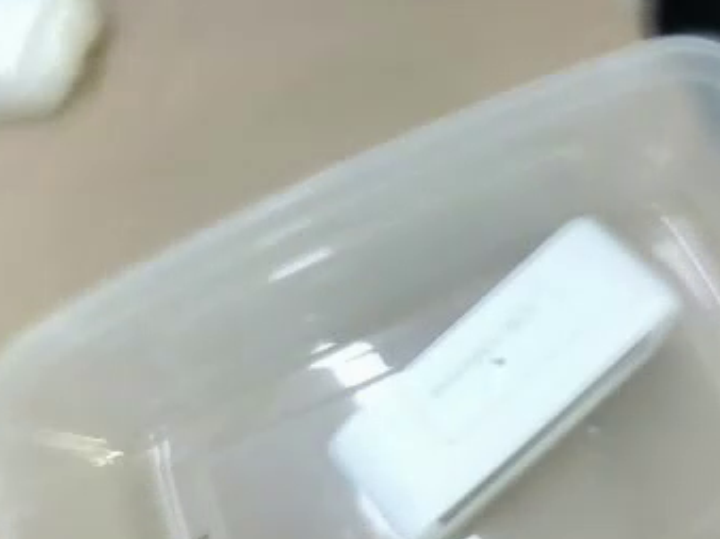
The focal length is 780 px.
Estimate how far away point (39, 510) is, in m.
0.28
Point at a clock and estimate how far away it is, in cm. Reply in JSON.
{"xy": [505, 378], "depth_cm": 26.4}
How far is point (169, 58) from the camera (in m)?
0.41
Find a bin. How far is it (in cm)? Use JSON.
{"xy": [82, 439], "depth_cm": 31.4}
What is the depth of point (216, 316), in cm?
29.8
